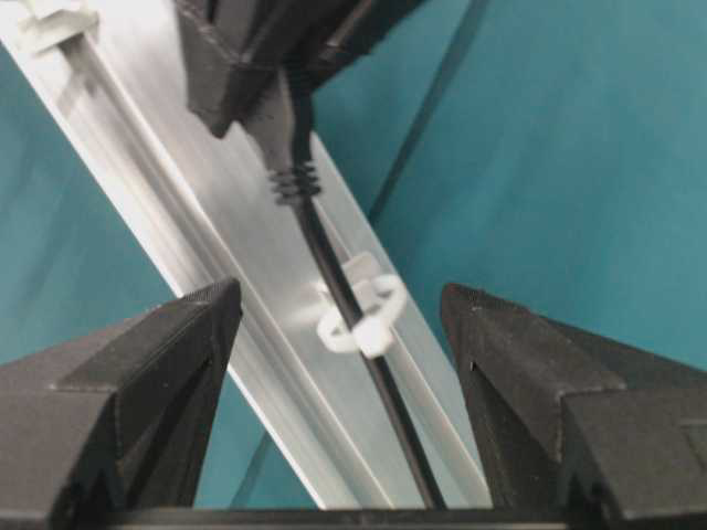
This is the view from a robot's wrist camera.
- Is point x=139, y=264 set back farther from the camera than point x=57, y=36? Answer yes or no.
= yes
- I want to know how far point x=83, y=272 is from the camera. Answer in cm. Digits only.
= 22.2
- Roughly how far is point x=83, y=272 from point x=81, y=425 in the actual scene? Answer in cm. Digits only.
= 15.5
